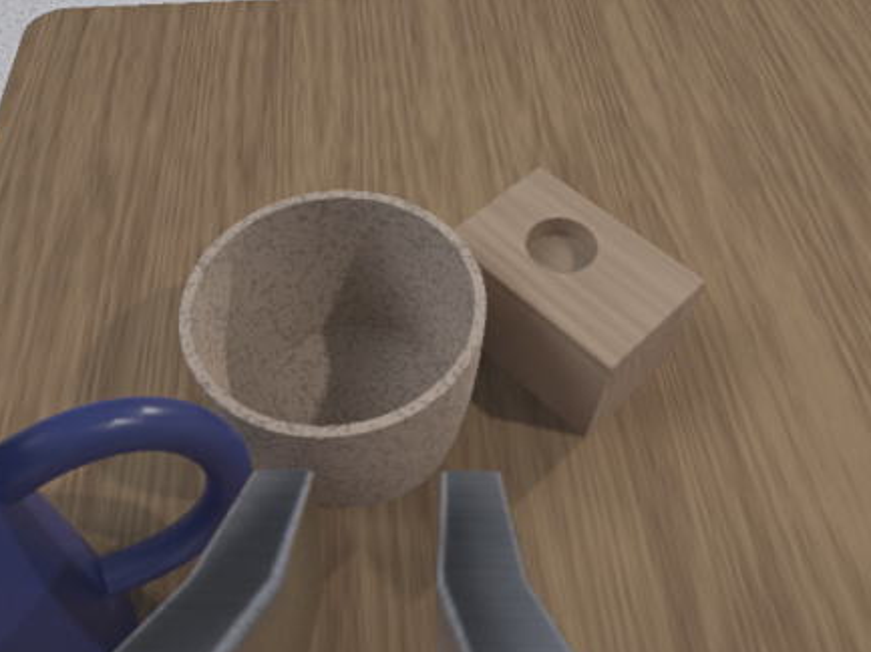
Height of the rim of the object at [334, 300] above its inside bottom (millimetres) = 51
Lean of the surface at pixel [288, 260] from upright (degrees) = 4
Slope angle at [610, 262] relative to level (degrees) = 0
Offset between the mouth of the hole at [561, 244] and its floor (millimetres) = 8
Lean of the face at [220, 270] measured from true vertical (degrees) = 2
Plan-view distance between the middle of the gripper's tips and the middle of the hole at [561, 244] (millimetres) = 108
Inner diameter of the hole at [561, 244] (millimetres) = 20
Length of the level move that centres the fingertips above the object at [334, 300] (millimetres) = 71
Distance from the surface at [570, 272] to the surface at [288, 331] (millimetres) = 85
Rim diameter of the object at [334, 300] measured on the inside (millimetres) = 66
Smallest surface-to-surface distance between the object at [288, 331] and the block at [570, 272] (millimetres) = 6
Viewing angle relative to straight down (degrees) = 35
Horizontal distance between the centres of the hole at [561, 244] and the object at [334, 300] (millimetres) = 66
